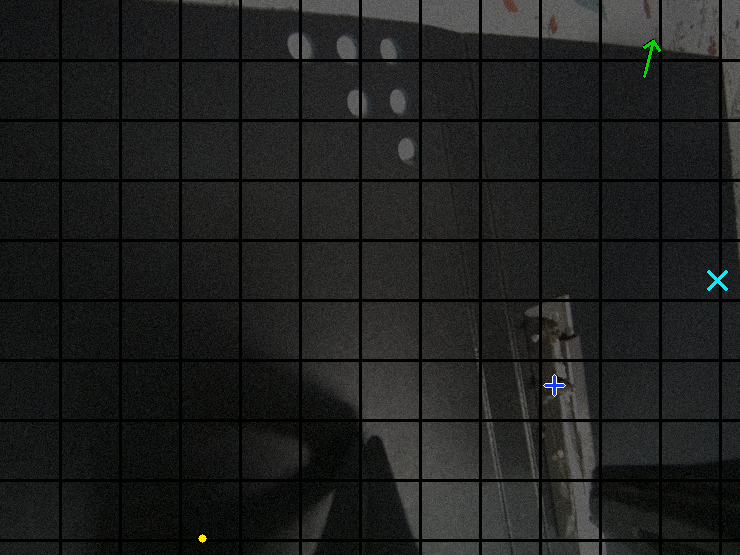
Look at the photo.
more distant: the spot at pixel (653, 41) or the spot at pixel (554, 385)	spot at pixel (653, 41)
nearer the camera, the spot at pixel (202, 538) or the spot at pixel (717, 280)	spot at pixel (202, 538)
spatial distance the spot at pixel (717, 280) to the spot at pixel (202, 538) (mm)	295
